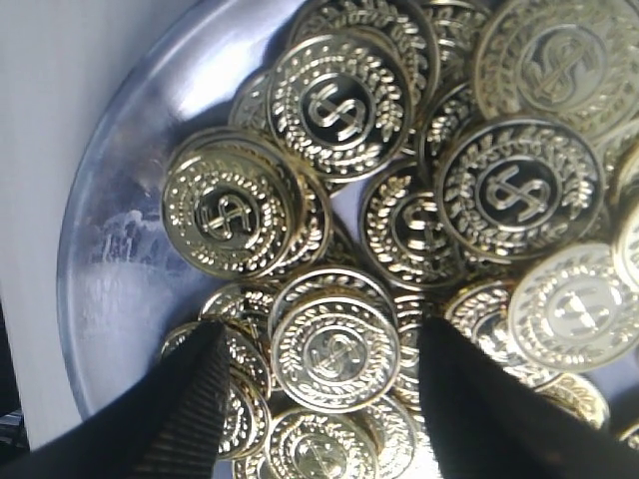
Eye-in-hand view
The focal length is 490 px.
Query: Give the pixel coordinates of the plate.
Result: (130,250)
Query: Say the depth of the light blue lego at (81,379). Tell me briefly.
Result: I can't spot any light blue lego.
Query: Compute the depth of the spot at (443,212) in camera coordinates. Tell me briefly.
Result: The spot at (443,212) is at a depth of 11.4 cm.
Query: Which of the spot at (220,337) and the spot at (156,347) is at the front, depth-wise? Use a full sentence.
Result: Comparing the spot at (220,337) with the spot at (156,347), the nearer to the camera is the spot at (220,337).
